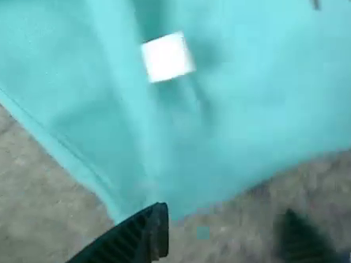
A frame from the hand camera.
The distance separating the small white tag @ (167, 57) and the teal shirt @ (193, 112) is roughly 3.1 cm.
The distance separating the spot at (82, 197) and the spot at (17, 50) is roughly 8.0 cm.
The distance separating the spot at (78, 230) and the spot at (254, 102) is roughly 12.0 cm.
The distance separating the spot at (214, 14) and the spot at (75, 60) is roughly 6.7 cm.
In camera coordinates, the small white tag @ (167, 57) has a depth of 17.0 cm.
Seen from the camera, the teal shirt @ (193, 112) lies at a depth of 18.2 cm.
